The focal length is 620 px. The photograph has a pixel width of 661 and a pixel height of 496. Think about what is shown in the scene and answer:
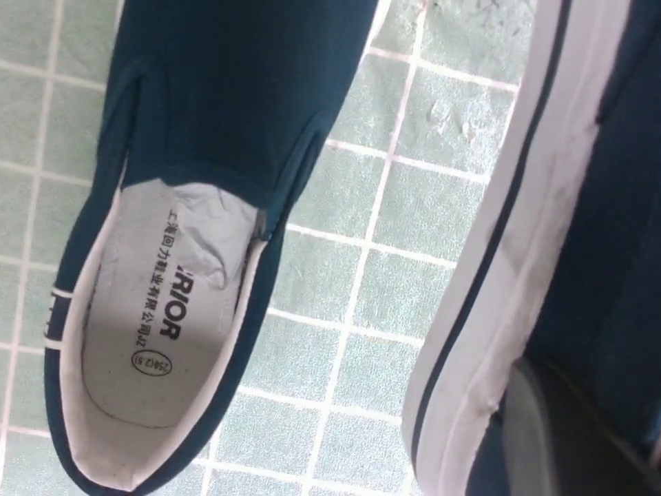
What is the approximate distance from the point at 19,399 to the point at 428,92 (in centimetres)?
23.0

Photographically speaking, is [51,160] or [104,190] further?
[51,160]

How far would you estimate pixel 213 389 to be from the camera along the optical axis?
218 mm

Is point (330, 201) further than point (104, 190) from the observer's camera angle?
Yes

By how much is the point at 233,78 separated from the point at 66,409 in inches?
4.92

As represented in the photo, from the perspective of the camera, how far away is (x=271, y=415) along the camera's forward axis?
0.964ft

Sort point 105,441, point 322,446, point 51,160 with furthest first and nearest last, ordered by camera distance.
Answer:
1. point 322,446
2. point 51,160
3. point 105,441

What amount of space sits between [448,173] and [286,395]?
0.416ft

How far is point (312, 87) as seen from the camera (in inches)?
8.20

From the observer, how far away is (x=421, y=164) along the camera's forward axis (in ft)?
0.911

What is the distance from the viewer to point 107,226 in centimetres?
20.9

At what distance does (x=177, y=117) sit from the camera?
0.199 metres

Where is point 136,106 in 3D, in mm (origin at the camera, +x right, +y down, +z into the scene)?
(-64, -47, 206)

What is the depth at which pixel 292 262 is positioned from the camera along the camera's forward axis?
28.0cm

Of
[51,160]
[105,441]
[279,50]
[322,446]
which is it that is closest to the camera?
[279,50]

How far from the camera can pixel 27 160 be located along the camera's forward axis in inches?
10.28

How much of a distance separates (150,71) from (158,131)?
20mm

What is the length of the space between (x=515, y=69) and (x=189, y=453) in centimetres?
20.5

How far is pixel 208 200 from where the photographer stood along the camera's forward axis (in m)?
0.247

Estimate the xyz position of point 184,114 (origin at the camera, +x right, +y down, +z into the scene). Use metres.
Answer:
(-0.046, -0.043, 0.199)

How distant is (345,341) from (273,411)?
0.158ft

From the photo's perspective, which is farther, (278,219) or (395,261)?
(395,261)

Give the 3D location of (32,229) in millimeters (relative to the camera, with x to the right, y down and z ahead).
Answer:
(-129, -8, 267)
